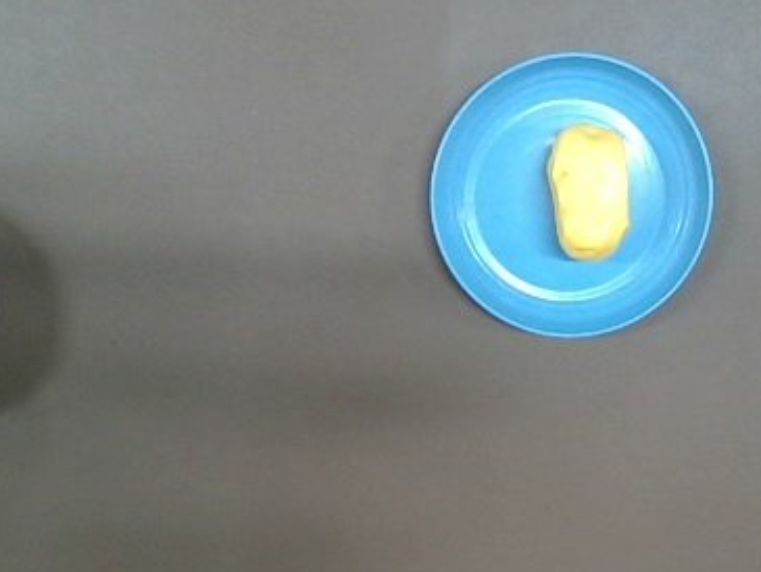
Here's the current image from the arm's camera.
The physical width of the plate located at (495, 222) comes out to 7.8 inches.
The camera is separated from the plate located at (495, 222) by 22.9 inches.
